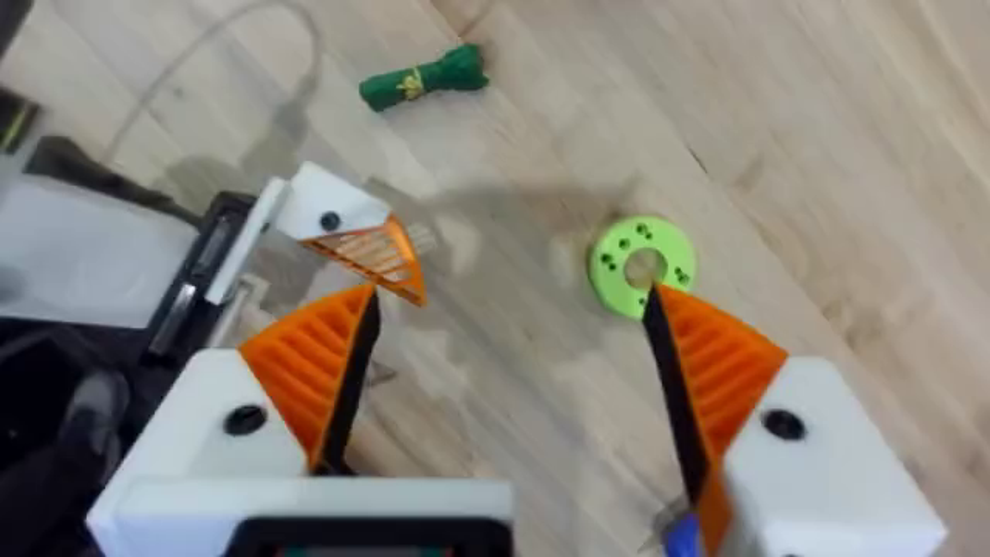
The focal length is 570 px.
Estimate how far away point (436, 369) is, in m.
0.497
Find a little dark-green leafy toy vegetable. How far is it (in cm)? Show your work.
Pixel: (424, 78)
Edges: (358, 91), (482, 64)
Size in pixels = √((482 − 358)² + (91 − 64)²) = 127 px
Real size ≈ 9.9 cm
Depth = focal length × real size / size in pixels = 570 × 9.9 / 127 = 44.4 cm
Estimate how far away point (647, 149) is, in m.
0.484
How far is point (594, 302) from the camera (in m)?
0.499
